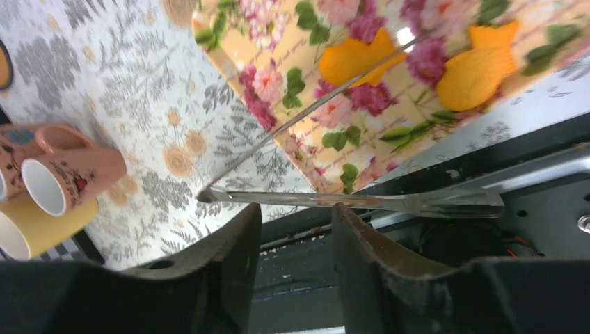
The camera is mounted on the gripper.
> If a horizontal line swept down the image from its top edge, which would it touch first, the mug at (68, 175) or the orange fish-shaped cookie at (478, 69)?
[A] the orange fish-shaped cookie [B] the mug
A
> If y coordinates were measured upward from the bottom edge of the photo, which of the mug or the orange fish-shaped cookie would have the larger y?
[A] the mug [B] the orange fish-shaped cookie
B
> Wedging a spacer between the mug and the orange fish-shaped cookie, should it be placed just right or left of the mug in the image?
[A] right [B] left
A
> Slicing the image top to bottom at a point between the orange fish-shaped cookie and the mug, would the orange fish-shaped cookie be in the left or right half?
[A] right [B] left
A
